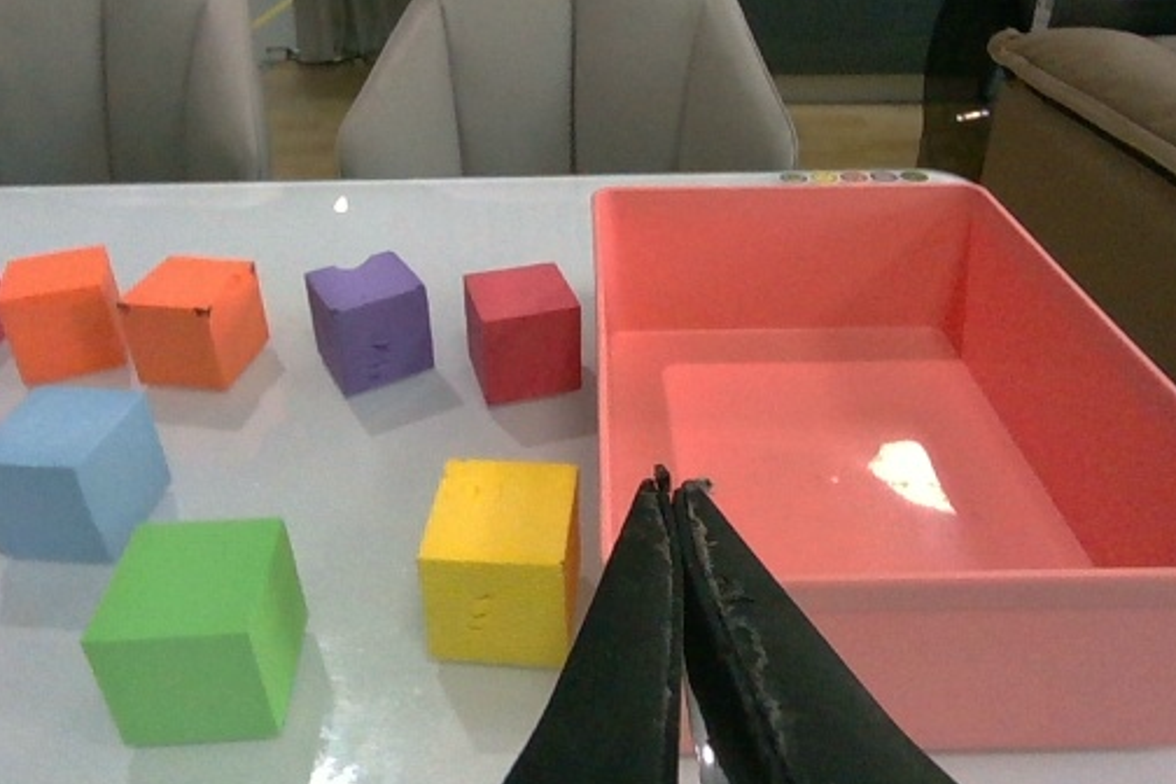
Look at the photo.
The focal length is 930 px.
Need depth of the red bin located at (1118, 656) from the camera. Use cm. ~32.2 cm
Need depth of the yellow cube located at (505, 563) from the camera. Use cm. ~36.4 cm
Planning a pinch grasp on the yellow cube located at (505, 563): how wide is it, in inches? ~2.5 in
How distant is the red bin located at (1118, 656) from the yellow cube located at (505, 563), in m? ~0.222 m
